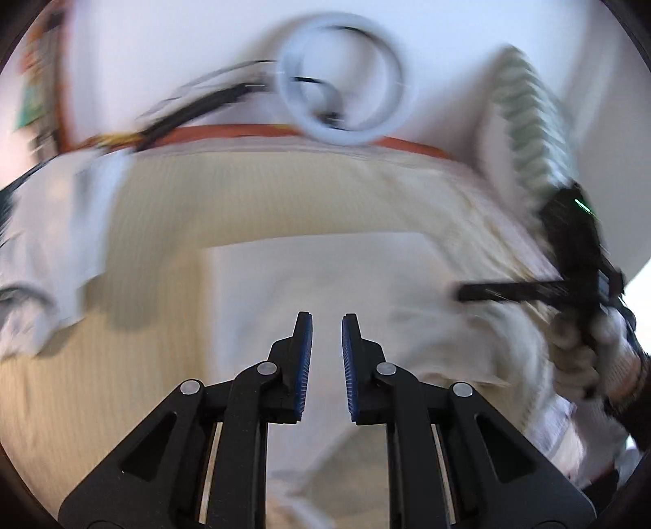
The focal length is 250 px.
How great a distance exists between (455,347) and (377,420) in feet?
0.51

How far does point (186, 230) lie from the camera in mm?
203

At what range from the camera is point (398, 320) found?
19.4cm

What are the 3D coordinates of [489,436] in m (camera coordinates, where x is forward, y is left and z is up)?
(0.047, -0.046, -0.051)

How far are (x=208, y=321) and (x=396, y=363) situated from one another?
13.9 centimetres

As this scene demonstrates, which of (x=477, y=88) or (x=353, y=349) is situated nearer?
(x=353, y=349)

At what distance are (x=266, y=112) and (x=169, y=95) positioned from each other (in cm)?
18.1

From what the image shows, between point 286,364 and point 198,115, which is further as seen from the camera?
point 198,115

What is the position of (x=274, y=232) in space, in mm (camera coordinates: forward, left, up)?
(227, 48, 24)

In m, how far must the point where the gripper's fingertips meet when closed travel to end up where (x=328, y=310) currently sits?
0.05

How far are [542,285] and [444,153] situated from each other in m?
0.56

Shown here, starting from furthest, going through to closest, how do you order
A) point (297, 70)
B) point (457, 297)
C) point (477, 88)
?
1. point (477, 88)
2. point (297, 70)
3. point (457, 297)

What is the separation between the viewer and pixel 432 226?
29.8 cm

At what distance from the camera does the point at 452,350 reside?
0.604 feet

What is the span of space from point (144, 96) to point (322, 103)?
32.4cm

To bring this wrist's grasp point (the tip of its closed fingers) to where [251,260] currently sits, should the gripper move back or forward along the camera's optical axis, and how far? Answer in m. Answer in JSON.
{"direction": "forward", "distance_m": 0.063}

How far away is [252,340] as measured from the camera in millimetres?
154

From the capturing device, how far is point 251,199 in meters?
0.25

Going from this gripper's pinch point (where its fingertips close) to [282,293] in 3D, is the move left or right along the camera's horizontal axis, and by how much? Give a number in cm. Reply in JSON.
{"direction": "left", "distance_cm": 3.3}

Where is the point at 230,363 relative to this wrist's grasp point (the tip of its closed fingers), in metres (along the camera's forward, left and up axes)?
(0.010, 0.061, -0.031)

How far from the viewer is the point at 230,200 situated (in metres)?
0.24

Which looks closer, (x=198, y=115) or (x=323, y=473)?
(x=323, y=473)

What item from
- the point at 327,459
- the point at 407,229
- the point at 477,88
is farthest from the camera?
the point at 477,88

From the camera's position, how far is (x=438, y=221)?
309mm

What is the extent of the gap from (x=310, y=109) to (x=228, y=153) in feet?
0.68

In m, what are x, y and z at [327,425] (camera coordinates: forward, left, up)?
(0.130, 0.000, -0.103)

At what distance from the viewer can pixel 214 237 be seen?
0.21 m
